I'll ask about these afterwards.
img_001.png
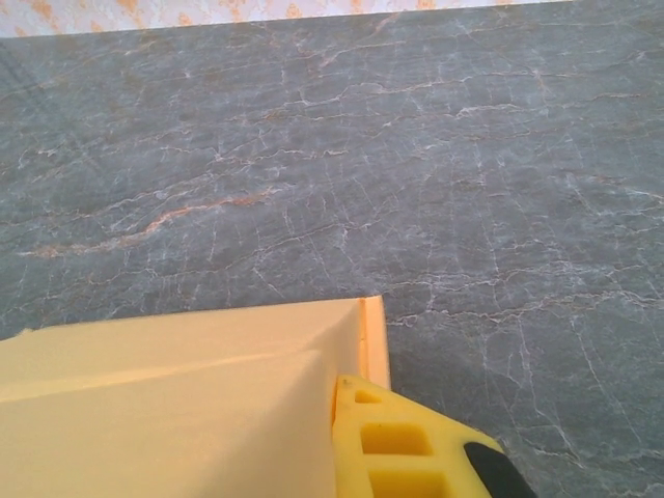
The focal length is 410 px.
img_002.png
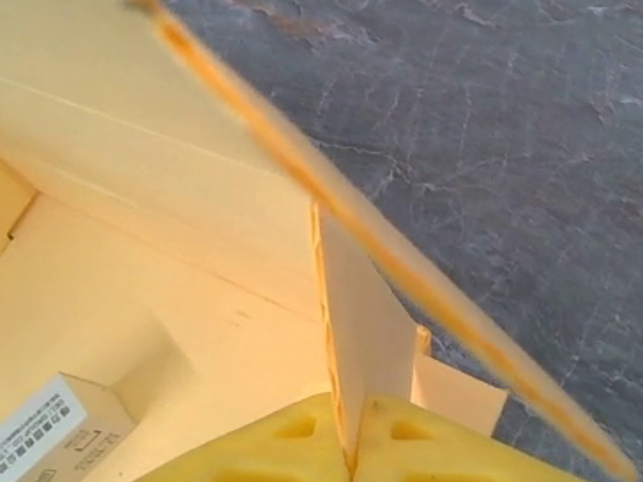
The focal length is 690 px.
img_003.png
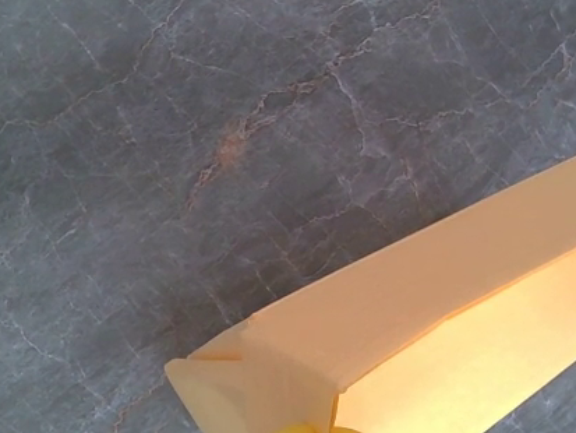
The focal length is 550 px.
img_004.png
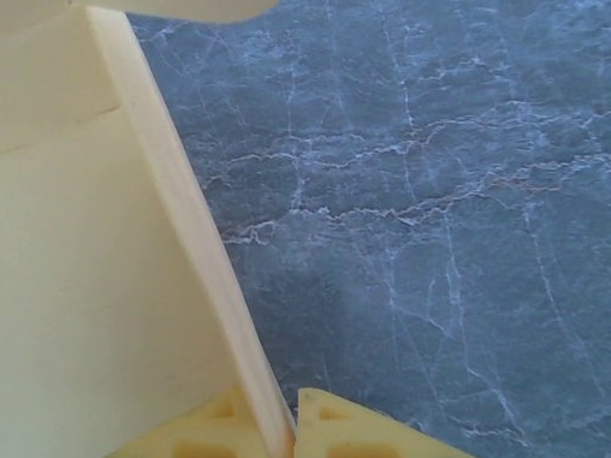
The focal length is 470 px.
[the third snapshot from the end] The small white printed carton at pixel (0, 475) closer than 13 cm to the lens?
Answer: no
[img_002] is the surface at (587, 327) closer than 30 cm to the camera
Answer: yes
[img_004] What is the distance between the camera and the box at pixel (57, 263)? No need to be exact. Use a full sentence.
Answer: The camera is separated from the box at pixel (57, 263) by 11 cm.
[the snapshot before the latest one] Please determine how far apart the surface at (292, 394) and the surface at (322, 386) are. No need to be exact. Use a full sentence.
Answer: Going straight from the surface at (292, 394) to the surface at (322, 386) covers 1 cm.
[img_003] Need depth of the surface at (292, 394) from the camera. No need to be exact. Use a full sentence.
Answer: The scene depth at the surface at (292, 394) is 10 cm.
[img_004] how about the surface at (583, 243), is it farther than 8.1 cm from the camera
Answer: yes
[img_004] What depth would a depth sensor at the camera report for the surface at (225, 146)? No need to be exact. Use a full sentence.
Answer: Looking through the camera, the surface at (225, 146) is about 13 cm away.
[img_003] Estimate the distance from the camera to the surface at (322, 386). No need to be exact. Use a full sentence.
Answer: Relative to the camera, the surface at (322, 386) sits at a depth of 9 cm.
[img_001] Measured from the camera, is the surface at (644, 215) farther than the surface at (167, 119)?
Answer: no
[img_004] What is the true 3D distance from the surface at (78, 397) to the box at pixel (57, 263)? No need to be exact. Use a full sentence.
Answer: The real-world distance between the surface at (78, 397) and the box at pixel (57, 263) is approximately 3 cm.
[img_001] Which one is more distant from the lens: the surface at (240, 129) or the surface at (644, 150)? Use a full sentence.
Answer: Of the surface at (240, 129) and the surface at (644, 150), the more distant from the viewpoint is the surface at (240, 129).
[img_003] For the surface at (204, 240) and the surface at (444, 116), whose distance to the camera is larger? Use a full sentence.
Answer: Of the surface at (204, 240) and the surface at (444, 116), the more remote from the camera is the surface at (444, 116).
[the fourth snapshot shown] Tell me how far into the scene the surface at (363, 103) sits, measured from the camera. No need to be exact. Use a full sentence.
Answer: The surface at (363, 103) appears at a camera distance of 13 cm.
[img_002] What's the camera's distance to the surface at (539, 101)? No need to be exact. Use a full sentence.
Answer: The surface at (539, 101) lies at roughly 22 cm from the camera.
